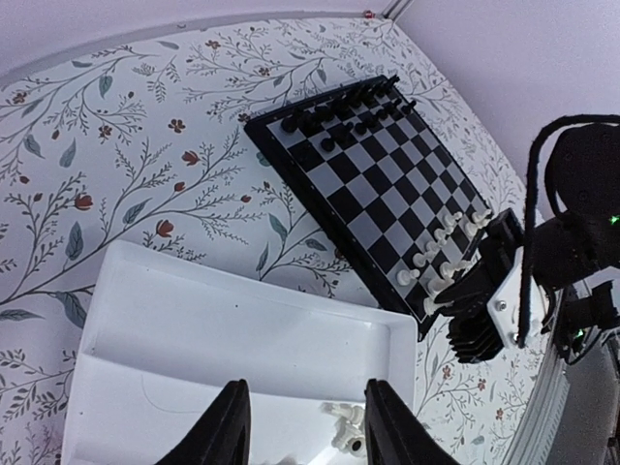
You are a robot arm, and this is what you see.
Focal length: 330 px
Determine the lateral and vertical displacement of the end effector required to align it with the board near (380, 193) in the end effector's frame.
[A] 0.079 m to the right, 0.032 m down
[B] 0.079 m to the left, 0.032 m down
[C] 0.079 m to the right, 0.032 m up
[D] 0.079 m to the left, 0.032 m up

A

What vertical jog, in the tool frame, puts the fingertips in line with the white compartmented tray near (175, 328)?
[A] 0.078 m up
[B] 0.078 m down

B

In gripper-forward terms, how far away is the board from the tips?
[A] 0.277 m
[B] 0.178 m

A

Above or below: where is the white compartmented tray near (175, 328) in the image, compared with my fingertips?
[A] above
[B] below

A

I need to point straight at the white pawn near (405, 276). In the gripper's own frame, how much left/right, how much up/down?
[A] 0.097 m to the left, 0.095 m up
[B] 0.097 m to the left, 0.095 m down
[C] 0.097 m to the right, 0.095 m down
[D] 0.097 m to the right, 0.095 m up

C

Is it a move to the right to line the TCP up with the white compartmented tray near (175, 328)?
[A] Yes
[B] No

B

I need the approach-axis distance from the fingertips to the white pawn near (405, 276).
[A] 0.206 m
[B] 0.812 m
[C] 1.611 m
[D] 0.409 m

A

